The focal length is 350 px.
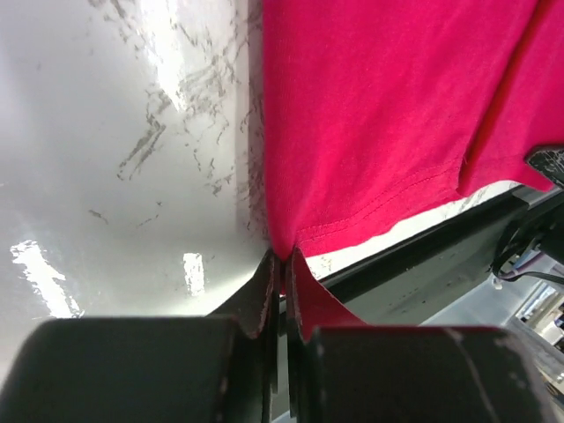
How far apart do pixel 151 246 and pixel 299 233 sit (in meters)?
0.062

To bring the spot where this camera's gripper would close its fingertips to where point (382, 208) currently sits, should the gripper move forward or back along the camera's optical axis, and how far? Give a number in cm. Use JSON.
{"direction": "forward", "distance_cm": 2.5}

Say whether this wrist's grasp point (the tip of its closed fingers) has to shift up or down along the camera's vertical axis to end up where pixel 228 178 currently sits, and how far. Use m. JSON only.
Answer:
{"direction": "up", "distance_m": 0.030}

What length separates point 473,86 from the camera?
0.514 ft

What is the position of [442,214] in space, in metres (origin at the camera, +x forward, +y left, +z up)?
(0.227, -0.103, -0.001)

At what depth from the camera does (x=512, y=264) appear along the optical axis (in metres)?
0.384

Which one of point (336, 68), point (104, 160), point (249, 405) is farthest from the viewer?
point (336, 68)

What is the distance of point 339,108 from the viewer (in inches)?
4.68

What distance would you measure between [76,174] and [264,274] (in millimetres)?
59

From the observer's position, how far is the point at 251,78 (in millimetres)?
96

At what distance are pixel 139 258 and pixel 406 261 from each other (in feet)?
0.619

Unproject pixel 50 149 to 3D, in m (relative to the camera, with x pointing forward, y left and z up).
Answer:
(0.079, 0.054, 0.015)

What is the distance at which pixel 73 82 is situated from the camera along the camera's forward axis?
0.074m

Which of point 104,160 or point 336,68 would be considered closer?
point 104,160

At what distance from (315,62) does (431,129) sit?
0.082m

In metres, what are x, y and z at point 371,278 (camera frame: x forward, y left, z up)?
(0.229, -0.056, -0.043)

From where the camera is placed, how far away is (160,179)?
99mm

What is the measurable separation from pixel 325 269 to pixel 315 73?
0.356 feet

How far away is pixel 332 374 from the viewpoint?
31 millimetres

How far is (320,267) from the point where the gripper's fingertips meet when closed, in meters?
0.037

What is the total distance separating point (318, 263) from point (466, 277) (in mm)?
240

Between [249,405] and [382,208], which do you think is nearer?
[249,405]

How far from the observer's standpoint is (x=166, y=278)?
0.404ft

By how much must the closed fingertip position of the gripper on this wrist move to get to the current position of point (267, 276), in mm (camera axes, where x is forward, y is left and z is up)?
(-41, 4, -1)

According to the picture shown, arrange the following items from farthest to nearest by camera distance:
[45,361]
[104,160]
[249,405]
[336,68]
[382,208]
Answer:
1. [382,208]
2. [336,68]
3. [104,160]
4. [249,405]
5. [45,361]

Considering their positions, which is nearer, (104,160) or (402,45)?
(104,160)

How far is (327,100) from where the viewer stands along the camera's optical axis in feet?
0.370
